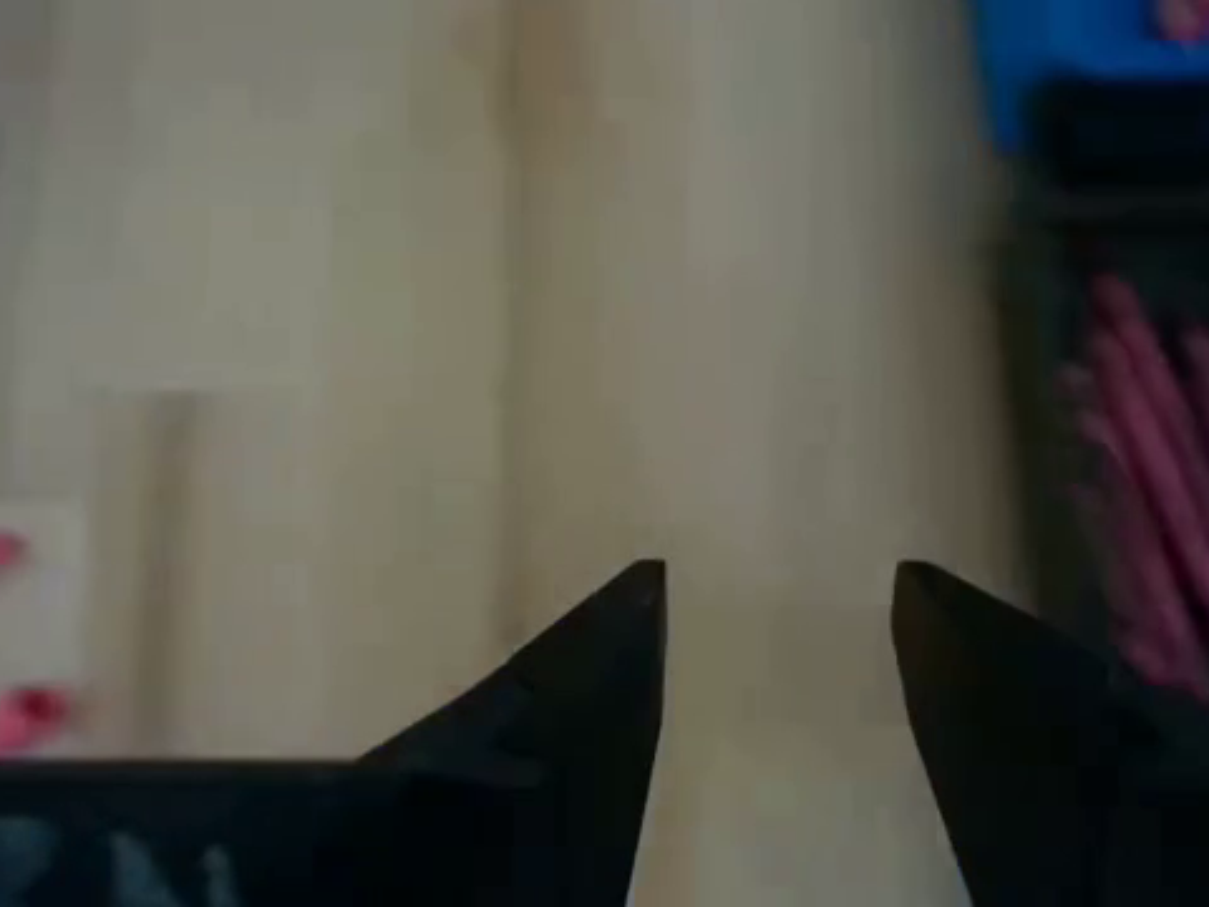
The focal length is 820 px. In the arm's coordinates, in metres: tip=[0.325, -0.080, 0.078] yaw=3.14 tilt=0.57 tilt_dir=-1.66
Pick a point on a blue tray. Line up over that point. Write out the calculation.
Blue tray: pixel (1076, 39)
Where the gripper would land: (749, 622)
Gap right in the picture: about 0.059 m
Gap up in the picture: about 0.105 m
Picture right, in the arm's axes = (cos(yaw), sin(yaw)) = (cos(3.14), sin(3.14)) = (-1.000, 0.002)
Picture up, in the arm's axes = (-sin(yaw), cos(yaw)) = (-0.002, -1.000)
Move = gap right * picture right + gap up * picture up = 0.059 * (-1.000, 0.002) + 0.105 * (-0.002, -1.000) = (-0.059, -0.105) m
Target = tip + move = (0.325, -0.080) + (-0.059, -0.105) = (0.266, -0.185) m
Distance to move = sqrt((-0.059)^2 + (-0.105)^2) = 0.120 m
Lined up before moving (within 0.02 m)? 0.120 >= 0.02, so no
